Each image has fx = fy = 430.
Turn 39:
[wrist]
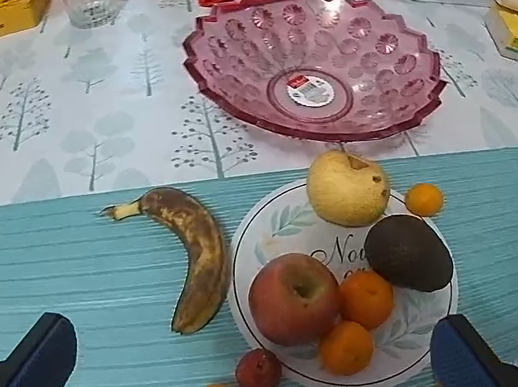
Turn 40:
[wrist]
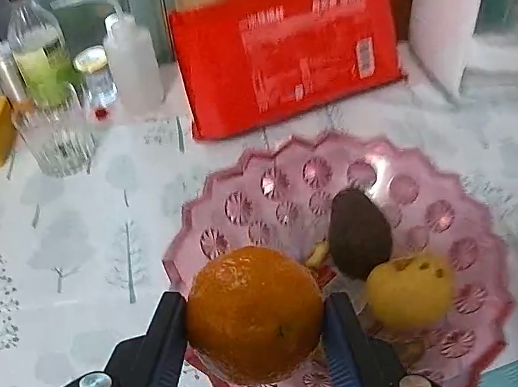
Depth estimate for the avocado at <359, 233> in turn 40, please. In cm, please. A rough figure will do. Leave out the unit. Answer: 35
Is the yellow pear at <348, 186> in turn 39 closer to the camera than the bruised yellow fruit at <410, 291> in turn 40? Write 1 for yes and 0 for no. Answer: 0
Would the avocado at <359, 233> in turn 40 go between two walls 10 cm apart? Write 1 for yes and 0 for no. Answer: 1
